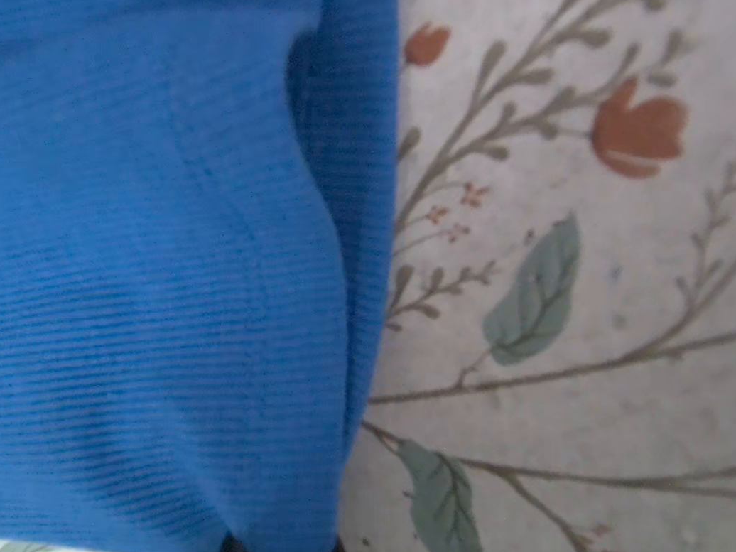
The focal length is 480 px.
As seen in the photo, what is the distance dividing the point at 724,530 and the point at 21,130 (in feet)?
0.426

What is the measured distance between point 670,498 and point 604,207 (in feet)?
0.155

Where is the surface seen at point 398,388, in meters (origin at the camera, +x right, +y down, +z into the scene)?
(0.005, 0.019, 0.088)

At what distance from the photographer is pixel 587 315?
0.273ft

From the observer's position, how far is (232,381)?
83mm

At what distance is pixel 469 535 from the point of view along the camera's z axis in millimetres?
92

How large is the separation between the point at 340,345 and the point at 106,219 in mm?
44

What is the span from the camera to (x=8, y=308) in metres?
0.078

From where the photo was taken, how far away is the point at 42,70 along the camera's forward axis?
67mm

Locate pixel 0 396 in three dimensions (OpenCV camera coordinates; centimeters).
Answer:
(-7.3, 2.2, 8.2)

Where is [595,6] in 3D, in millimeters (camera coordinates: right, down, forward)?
(31, -35, 75)

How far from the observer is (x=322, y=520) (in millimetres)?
85

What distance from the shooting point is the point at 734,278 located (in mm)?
81

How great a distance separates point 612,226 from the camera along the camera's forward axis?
80 mm

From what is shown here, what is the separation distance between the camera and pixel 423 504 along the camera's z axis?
3.61 inches

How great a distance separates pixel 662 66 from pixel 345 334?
0.190 feet

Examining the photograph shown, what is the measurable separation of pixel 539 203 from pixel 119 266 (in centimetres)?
7.0

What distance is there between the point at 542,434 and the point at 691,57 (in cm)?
5.7
